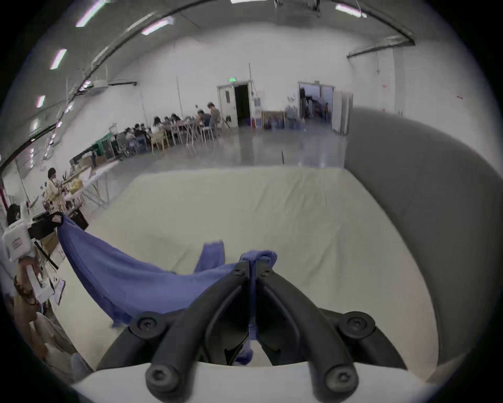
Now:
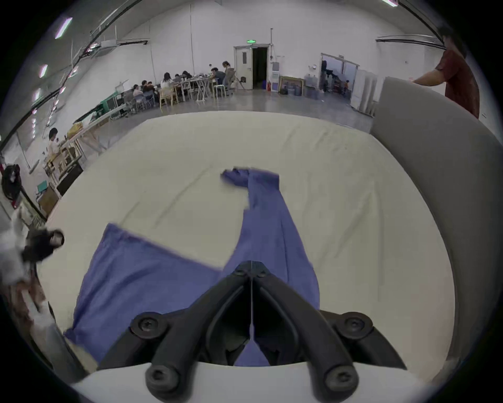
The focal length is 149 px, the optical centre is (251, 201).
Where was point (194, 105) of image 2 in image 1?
[184, 149]
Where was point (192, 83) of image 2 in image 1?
[180, 127]
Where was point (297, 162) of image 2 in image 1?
[268, 223]
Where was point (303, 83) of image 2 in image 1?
[285, 115]
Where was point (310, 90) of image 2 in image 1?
[291, 121]
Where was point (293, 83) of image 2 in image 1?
[275, 116]
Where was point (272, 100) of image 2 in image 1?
[257, 136]
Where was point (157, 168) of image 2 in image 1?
[158, 235]
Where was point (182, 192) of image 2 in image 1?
[181, 258]
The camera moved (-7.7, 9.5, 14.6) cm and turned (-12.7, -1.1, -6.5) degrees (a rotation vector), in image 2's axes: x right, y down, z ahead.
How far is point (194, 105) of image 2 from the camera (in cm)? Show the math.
Match in image 1: (184, 149)
Lens distortion: too large to triangulate
Depth ≈ 351.4 cm
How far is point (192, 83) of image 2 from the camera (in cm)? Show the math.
Match in image 1: (180, 127)
Lens distortion: too large to triangulate
Depth ≈ 383.2 cm
